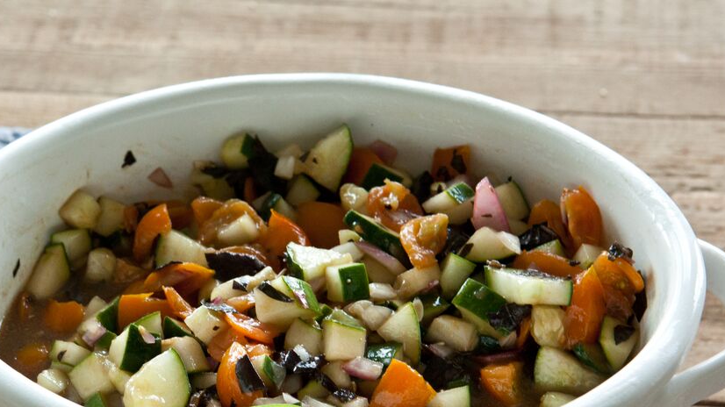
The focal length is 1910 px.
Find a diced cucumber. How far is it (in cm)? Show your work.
Pixel: (528, 287)
Endpoints: (484, 277), (570, 295)
Apparent span = √((570 − 484)² + (295 − 277)²) = 88 px
Real span ≈ 3.0 cm
Distance from the camera = focal length × real span ÷ apparent span = 1910 × 3.0 ÷ 88 = 65.1 cm
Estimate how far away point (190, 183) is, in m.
0.736
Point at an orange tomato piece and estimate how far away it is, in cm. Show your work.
Pixel: (585, 309)
Endpoints: (579, 341), (592, 267)
Apparent span = √((592 − 579)² + (341 − 267)²) = 75 px
Real span ≈ 2.5 cm
Distance from the camera = focal length × real span ÷ apparent span = 1910 × 2.5 ÷ 75 = 63.7 cm
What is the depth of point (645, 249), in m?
0.639
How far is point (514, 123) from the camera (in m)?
0.686
